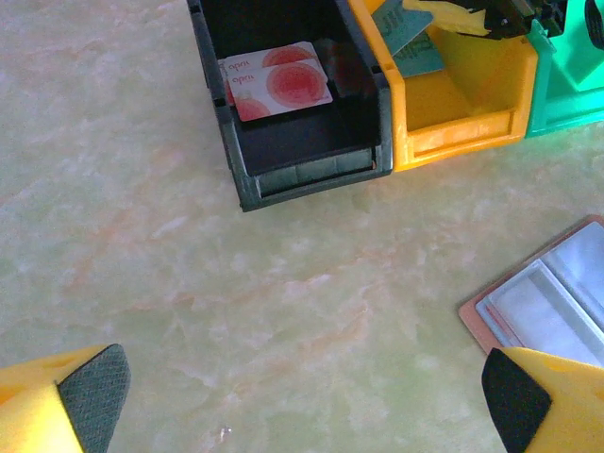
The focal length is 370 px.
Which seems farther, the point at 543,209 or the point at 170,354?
the point at 543,209

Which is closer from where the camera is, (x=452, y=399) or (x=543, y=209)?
(x=452, y=399)

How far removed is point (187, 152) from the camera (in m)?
0.318

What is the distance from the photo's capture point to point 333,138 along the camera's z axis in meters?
0.323

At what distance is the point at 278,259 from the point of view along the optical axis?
287mm

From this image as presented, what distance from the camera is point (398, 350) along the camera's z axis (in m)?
0.266

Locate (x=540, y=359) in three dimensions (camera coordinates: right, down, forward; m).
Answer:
(0.052, 0.029, 0.080)

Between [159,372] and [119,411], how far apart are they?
0.583 feet

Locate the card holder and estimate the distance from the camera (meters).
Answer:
(552, 302), 0.273 meters

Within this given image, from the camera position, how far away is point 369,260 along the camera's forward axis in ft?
0.953

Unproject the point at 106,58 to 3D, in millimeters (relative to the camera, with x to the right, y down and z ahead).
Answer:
(-188, -161, 353)

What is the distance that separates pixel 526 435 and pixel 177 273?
24.5cm

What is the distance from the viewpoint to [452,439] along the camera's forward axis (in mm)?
246

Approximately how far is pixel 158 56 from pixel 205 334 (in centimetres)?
26.9

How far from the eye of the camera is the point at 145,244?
28.5 cm

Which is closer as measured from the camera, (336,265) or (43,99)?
(336,265)

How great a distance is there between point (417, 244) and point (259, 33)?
234 mm

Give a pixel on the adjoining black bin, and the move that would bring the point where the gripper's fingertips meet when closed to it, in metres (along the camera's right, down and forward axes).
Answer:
(311, 162), offset (0.006, -0.076, 0.173)

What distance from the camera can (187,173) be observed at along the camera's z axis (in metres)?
0.310
